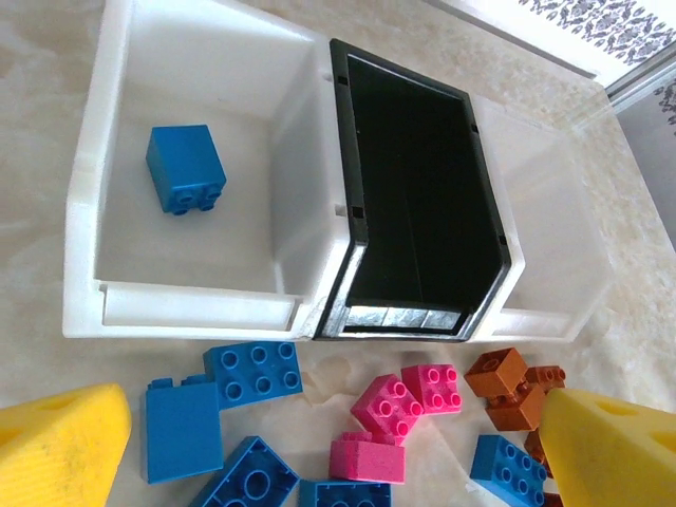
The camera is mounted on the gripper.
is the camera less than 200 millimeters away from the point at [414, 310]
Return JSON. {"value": false}
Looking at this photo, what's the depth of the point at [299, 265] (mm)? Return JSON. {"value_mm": 234}
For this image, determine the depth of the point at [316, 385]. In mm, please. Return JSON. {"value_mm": 257}
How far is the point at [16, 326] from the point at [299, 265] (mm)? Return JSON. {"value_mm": 140}
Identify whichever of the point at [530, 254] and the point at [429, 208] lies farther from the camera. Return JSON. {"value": "point at [530, 254]"}
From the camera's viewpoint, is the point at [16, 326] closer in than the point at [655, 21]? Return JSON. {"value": true}
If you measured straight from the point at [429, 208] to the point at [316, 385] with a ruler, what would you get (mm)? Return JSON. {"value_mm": 160}
